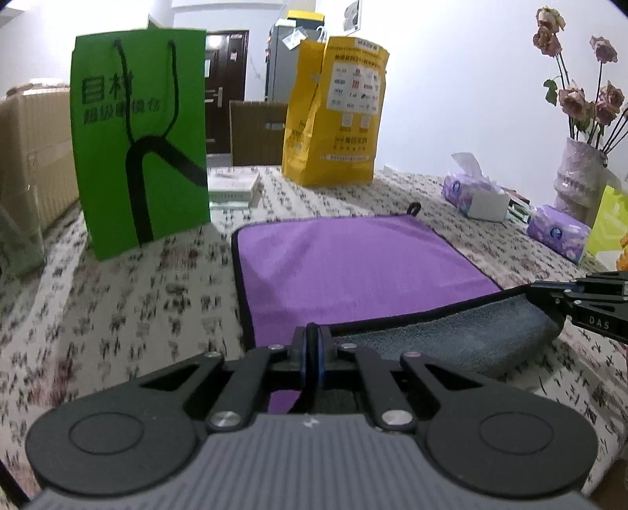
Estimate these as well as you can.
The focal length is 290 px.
[request] How far is point <390, 106> from me, looking through this camera (millimeters)? Answer in JSON.
[reply] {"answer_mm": 1512}
[request] What's the range from the camera to point <199, 58> (millimeters)? Answer in JSON.
[reply] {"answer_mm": 275}
[request] Estimate the distance from the camera to point <196, 226>. (in millimeters) Answer in JSON.
[reply] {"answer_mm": 378}
